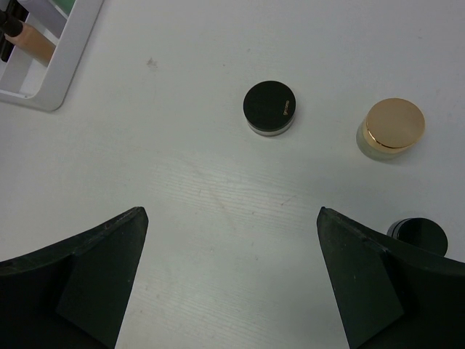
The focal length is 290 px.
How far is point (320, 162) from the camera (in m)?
0.33
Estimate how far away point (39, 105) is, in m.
0.40
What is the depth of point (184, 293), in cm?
33.0
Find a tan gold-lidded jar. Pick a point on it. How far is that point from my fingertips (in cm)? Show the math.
Where the fingertips would meet: pixel (230, 213), depth ≈ 14.9 cm
Tan gold-lidded jar: pixel (393, 126), depth ≈ 28.3 cm
Forward = object depth - fingertip depth = 28.3 - 14.9 = 13.4 cm
Right of the fingertips ≈ 16.3 cm
Down from the fingertips ≈ -6.7 cm
Distance = √(forward² + right² + down²) = √(13.4² + 16.3² + (-6.7)²) = 22.1 cm
